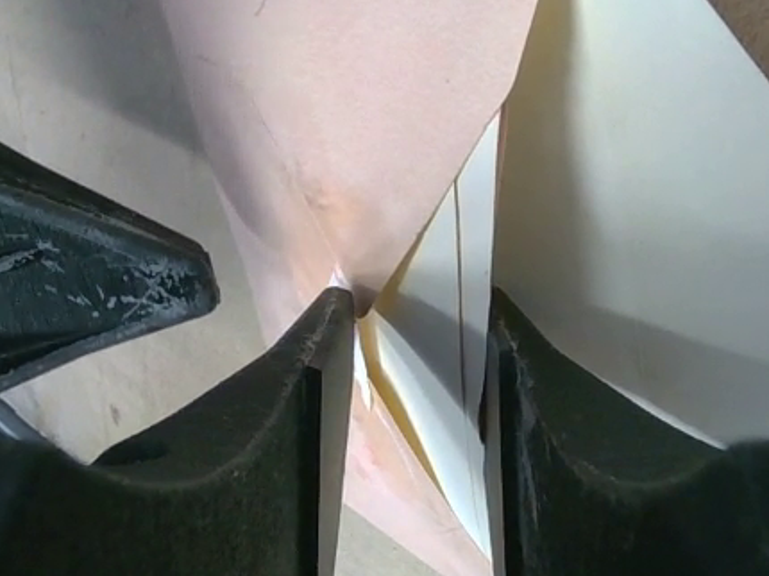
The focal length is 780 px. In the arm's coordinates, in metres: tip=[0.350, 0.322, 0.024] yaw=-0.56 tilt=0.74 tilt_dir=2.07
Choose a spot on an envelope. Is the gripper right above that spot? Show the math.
Envelope: pixel (494, 117)
Where the gripper would land: (428, 346)
Offset right in the picture ≈ 0.011 m
Offset up in the picture ≈ 0.048 m
Picture right, in the arm's axes = (cos(yaw), sin(yaw)) = (cos(-0.56), sin(-0.56)) = (0.847, -0.531)
Picture up, in the arm's axes = (-sin(yaw), cos(yaw)) = (0.531, 0.847)
Move = offset right * picture right + offset up * picture up = 0.011 * (0.847, -0.531) + 0.048 * (0.531, 0.847) = (0.035, 0.035) m
Goal = tip + move = (0.350, 0.322) + (0.035, 0.035) = (0.385, 0.357) m
Length of the move = sqrt(0.035^2 + 0.035^2) = 0.049 m
Lined up (within 0.02 m)? 0.049 >= 0.02, so no
